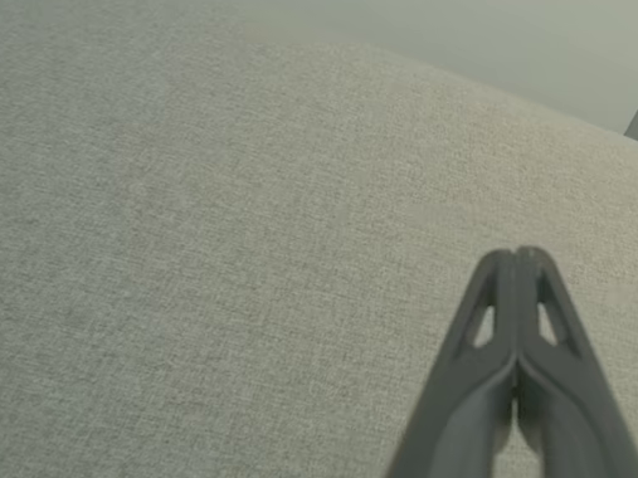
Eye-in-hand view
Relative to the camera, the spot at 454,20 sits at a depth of 734 mm.
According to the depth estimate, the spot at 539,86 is 754 mm from the camera.
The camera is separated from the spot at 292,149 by 341 mm.
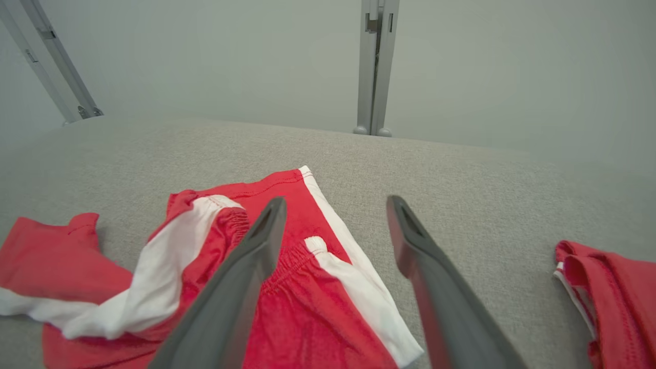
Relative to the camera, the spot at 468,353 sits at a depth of 54 mm.
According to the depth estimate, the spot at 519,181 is 296 mm from the camera.
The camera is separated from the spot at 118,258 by 218 mm.
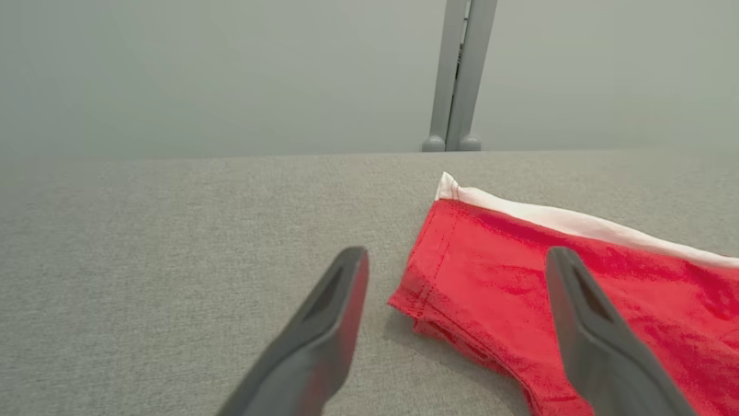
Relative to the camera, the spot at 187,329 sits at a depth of 252 mm.
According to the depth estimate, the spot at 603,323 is 74 mm from the camera.
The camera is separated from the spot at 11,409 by 215 mm.
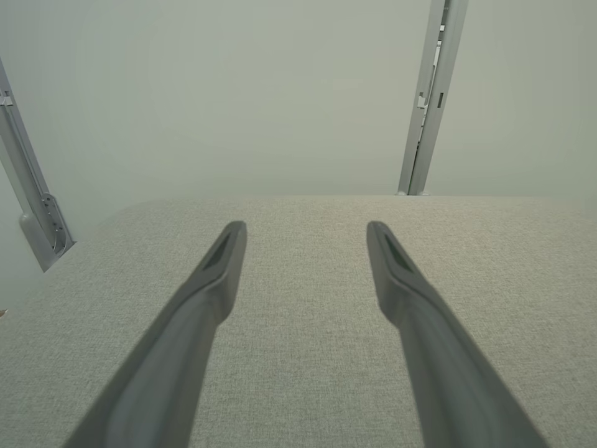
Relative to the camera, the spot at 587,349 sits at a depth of 258 mm.
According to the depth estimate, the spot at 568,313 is 289 mm from the camera.
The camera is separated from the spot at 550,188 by 824 mm.
